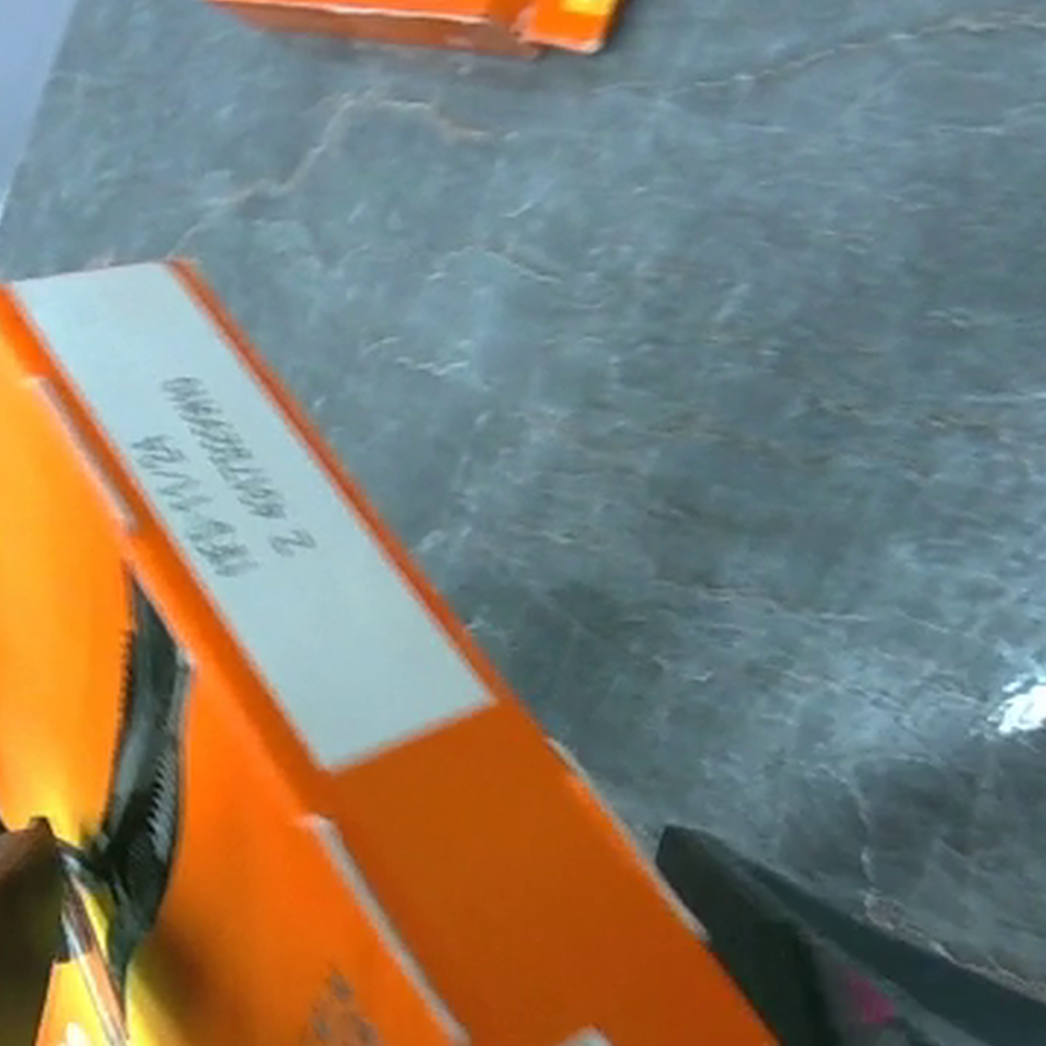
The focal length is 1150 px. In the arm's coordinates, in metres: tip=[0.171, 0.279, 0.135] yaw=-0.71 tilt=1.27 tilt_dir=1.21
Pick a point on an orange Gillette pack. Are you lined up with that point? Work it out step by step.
Orange Gillette pack: pixel (394, 1032)
Spot straight below the gripper: (357, 856)
Gap right in the image ≈ 0.047 m
Gap up in the image ≈ -0.020 m
Image right, in the arm's axes = (cos(yaw), sin(yaw)) = (cos(-0.71), sin(-0.71)) = (0.758, -0.652)
Image up, in the arm's axes = (-sin(yaw), cos(yaw)) = (0.652, 0.758)
Move = gap right × image right + gap up × image up = 0.047 × (0.758, -0.652) + (-0.020) × (0.652, 0.758) = (0.023, -0.046) m
Goal = tip + move = (0.171, 0.279) + (0.023, -0.046) = (0.194, 0.233) m
Distance to move = √(0.023² + (-0.046)²) = 0.051 m
Lined up (within 0.02 m)? 0.051 ≥ 0.02, so no
